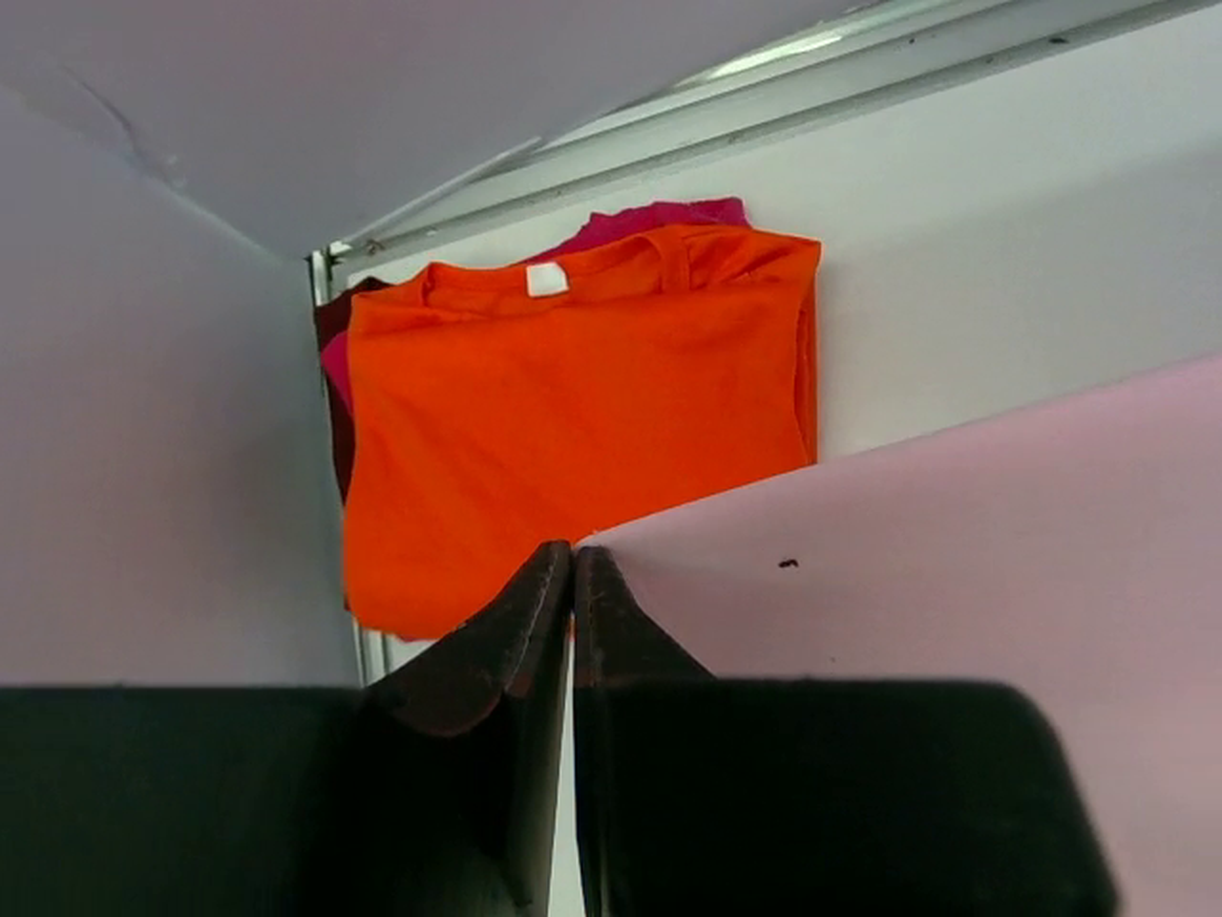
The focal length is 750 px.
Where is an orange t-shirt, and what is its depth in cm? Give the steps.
Pixel: (524, 419)
Endpoints: (355, 463), (813, 389)
Size in pixels = √((813 − 355)² + (463 − 389)²) = 464 px
Actual size ≈ 26.2 cm
Depth = focal length × actual size / size in pixels = 750 × 26.2 / 464 = 42.3 cm
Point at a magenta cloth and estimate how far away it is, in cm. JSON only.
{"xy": [604, 228], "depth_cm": 42.7}
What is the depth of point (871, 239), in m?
0.440
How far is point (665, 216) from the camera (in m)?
0.399
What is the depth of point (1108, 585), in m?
0.139
